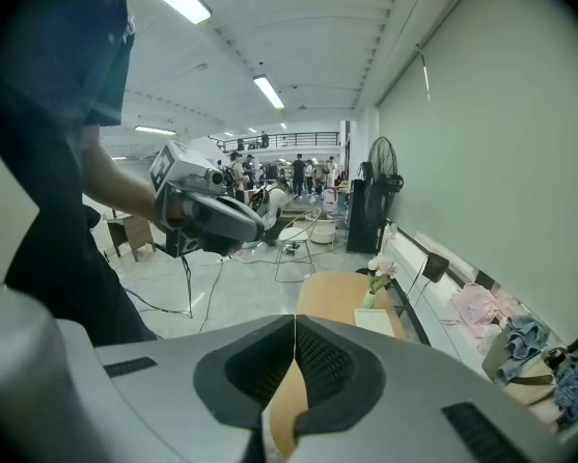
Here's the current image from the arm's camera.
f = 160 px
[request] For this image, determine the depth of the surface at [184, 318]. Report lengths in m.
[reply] 1.178 meters
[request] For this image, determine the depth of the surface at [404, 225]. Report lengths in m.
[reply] 1.756 meters
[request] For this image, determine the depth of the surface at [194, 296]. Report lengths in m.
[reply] 1.463 meters
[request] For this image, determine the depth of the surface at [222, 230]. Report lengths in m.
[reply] 0.188 meters
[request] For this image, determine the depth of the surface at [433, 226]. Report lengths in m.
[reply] 1.160 meters
